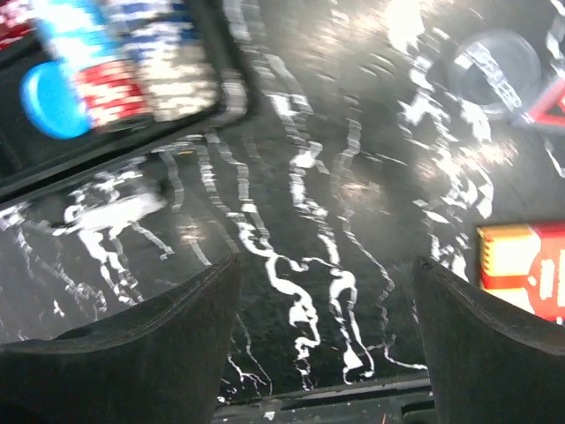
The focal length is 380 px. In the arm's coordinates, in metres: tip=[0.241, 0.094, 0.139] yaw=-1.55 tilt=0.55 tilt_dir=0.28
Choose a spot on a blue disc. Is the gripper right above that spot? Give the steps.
Blue disc: pixel (53, 105)
Where the gripper would land: (346, 179)
Offset right in the image ≈ -0.201 m
Offset up in the image ≈ 0.051 m
Image right, in the arm's axes = (cos(yaw), sin(yaw)) = (cos(-1.55), sin(-1.55)) = (0.021, -1.000)
Image up, in the arm's axes = (-sin(yaw), cos(yaw)) = (1.000, 0.021)
Move = offset right × image right + offset up × image up = -0.201 × (0.021, -1.000) + 0.051 × (1.000, 0.021) = (0.047, 0.202) m
Goal = tip + move = (0.241, 0.094) + (0.047, 0.202) = (0.288, 0.296) m
Length of the move = √(0.047² + 0.202²) = 0.207 m
Lined up (within 0.02 m)? 0.207 ≥ 0.02, so no
